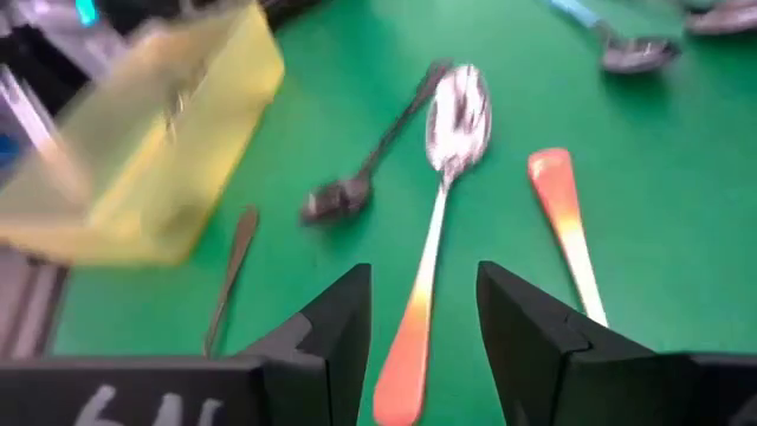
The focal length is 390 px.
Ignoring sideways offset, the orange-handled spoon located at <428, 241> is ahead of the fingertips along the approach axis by 9cm.
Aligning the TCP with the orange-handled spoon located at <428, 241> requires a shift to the right.
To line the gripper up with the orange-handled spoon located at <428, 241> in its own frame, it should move 1cm right and 3cm down.
